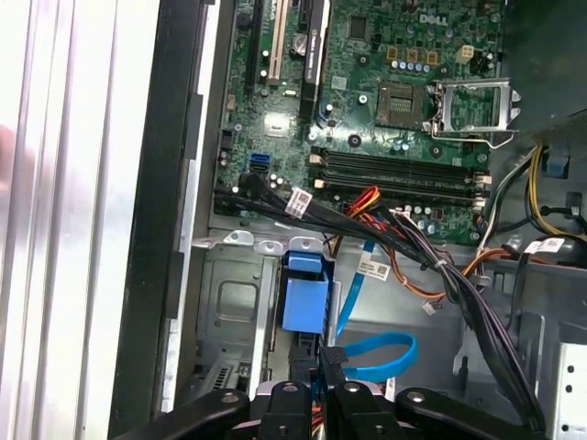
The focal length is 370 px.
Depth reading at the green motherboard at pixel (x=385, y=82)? 13.0 inches from the camera.
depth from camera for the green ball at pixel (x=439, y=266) This photo doesn't show any green ball.
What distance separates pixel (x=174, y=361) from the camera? 6.8 inches or so.
